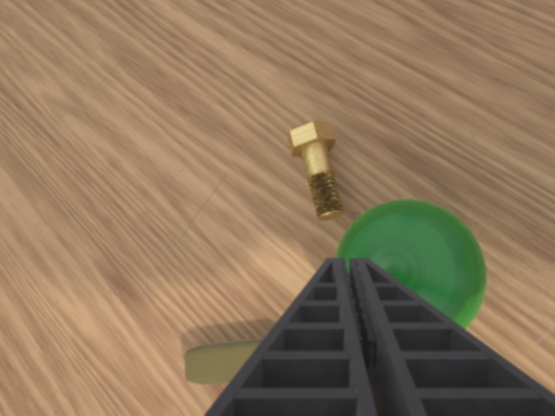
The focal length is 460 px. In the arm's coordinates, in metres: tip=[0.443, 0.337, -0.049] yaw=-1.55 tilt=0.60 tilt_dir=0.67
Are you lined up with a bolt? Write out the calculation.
Bolt: pixel (318, 165)
Going straight down, the gripper lands at: (358, 278)
Offset right in the image ≈ -0.021 m
Offset up in the image ≈ 0.039 m
Image right, in the arm's axes = (cos(yaw), sin(yaw)) = (cos(-1.55), sin(-1.55)) = (0.021, -1.000)
Image up, in the arm's axes = (-sin(yaw), cos(yaw)) = (1.000, 0.021)
Move = offset right · image right + offset up · image up = -0.021 · (0.021, -1.000) + 0.039 · (1.000, 0.021) = (0.039, 0.022) m
Goal = tip + move = (0.443, 0.337) + (0.039, 0.022) = (0.482, 0.359) m
Distance to move = √(0.039² + 0.022²) = 0.045 m
Lined up (within 0.02 m)? 0.045 ≥ 0.02, so no
